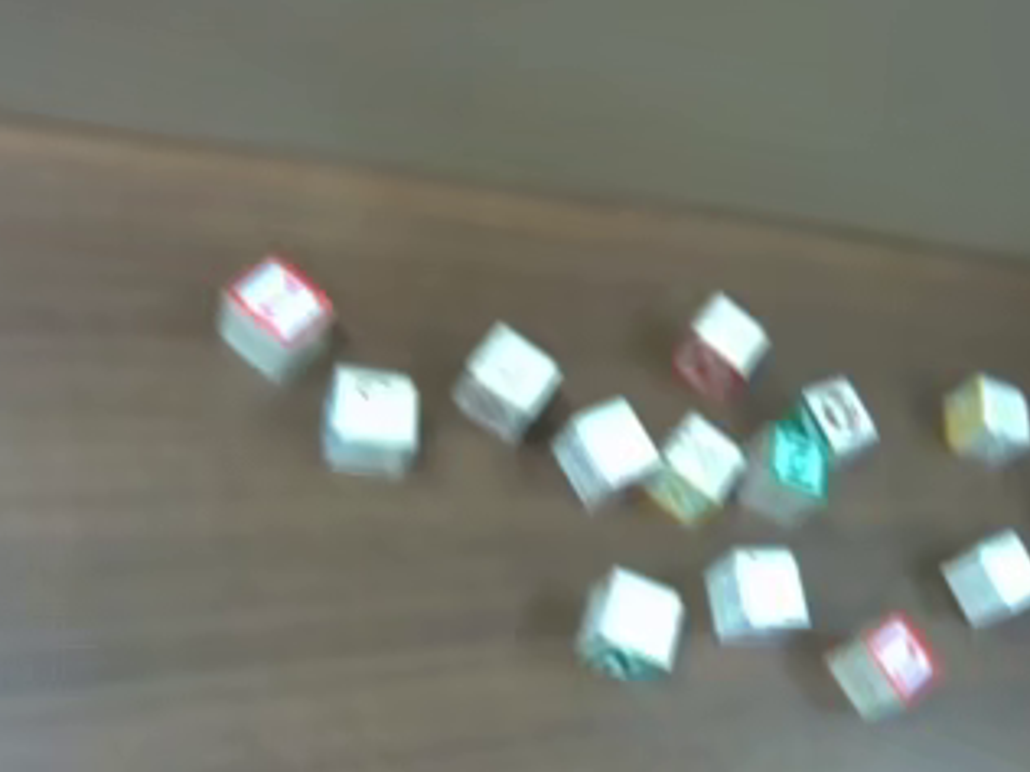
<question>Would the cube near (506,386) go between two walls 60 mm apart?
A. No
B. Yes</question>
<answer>B. Yes</answer>
